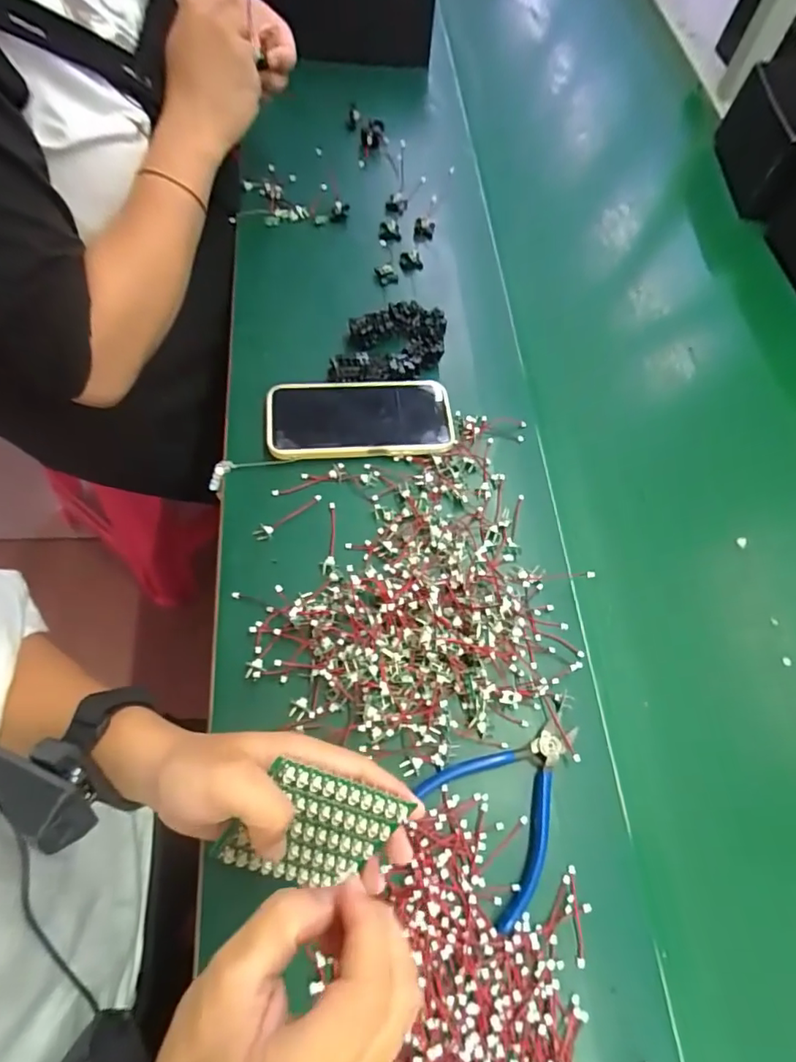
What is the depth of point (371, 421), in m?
0.49
